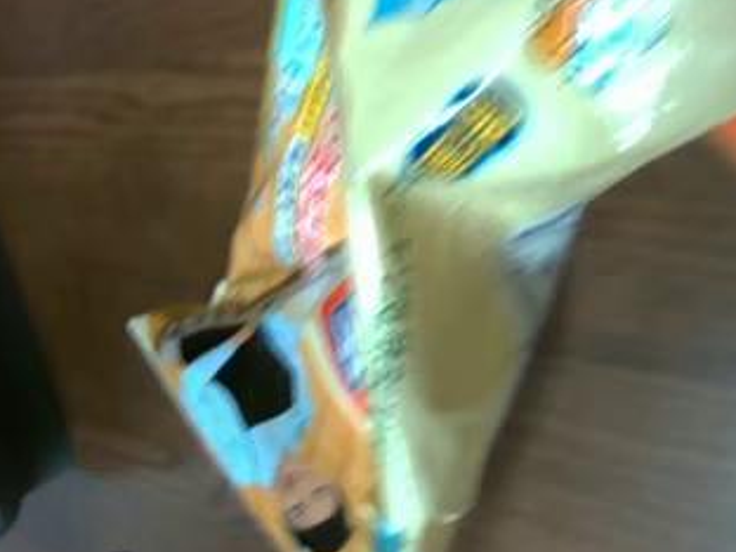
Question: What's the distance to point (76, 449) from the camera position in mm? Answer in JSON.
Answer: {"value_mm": 407}

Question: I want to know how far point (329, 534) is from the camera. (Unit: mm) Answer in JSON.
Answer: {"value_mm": 192}

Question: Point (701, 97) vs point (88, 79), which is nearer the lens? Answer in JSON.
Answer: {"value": "point (701, 97)"}

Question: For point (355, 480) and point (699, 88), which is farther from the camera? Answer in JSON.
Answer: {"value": "point (355, 480)"}

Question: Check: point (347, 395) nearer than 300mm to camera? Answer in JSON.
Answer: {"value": true}

